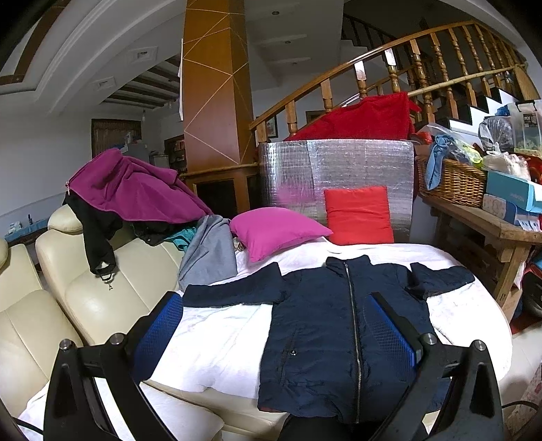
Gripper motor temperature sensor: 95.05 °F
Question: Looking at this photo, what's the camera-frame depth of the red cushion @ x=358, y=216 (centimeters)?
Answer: 112.0

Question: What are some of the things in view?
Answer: Jacket, cushions, cream sofa, wicker basket, staircase railing

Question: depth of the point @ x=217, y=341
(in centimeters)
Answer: 48.7

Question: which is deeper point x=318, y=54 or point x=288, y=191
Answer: point x=318, y=54

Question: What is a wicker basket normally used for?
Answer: Storing or carrying things

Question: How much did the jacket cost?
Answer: I can't tell the jacket's price from a photo.

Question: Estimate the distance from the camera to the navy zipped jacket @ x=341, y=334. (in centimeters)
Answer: 44.7

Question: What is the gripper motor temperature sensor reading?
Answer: The gripper motor temperature sensor reads 95.05 °F.

